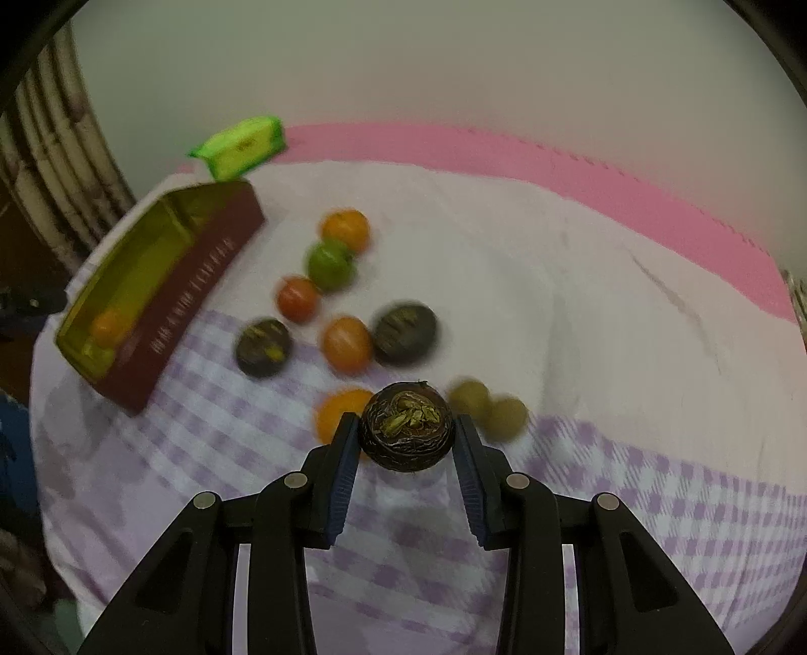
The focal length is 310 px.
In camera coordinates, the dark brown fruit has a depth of 11 centimetres.
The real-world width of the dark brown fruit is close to 4 centimetres.
